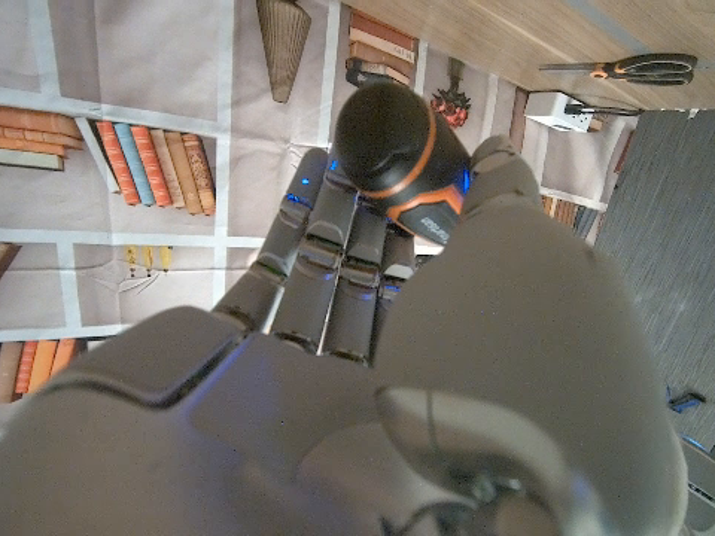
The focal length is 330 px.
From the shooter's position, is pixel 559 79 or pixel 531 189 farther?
pixel 559 79

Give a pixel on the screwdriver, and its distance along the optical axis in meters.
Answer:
(392, 149), 0.109 meters

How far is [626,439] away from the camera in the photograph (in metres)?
0.04

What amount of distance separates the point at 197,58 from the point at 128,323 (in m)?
0.38

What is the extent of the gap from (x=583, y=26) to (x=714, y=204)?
165.0 centimetres

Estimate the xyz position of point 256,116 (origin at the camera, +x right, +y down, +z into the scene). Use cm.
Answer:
(-15.0, -20.8, 50.4)

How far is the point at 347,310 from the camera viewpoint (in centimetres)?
11.8

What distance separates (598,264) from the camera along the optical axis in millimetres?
60

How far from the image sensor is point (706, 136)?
146.5cm

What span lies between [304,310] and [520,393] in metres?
0.07

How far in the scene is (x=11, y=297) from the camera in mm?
464

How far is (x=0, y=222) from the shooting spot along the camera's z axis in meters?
0.43

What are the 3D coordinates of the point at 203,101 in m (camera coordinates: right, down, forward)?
(-0.214, -0.213, 0.472)

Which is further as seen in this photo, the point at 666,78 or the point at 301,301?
the point at 666,78

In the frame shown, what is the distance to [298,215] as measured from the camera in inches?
4.99

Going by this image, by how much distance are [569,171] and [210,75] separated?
838mm

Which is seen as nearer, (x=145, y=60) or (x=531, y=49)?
(x=145, y=60)

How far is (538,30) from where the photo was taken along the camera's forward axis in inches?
17.81
